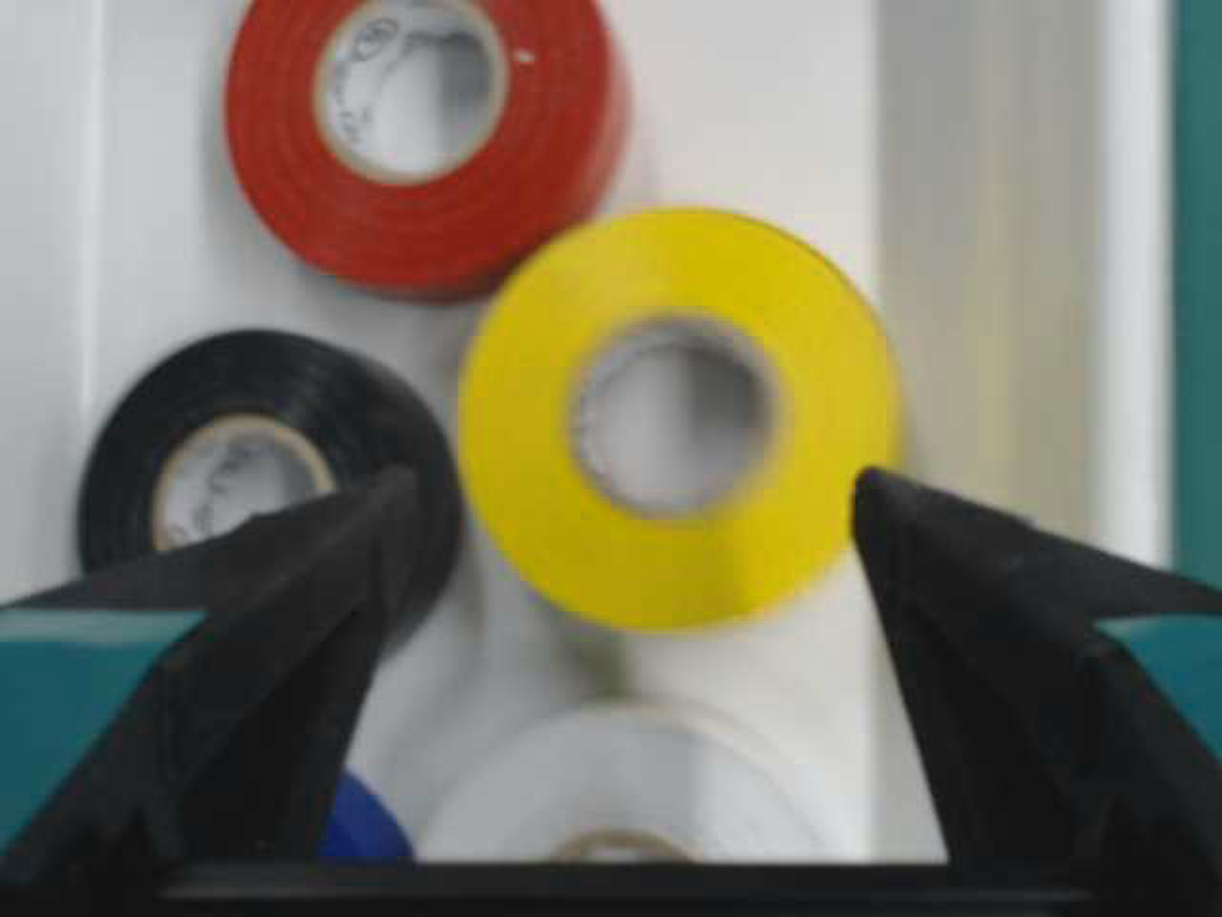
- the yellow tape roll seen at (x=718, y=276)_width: 2.9in
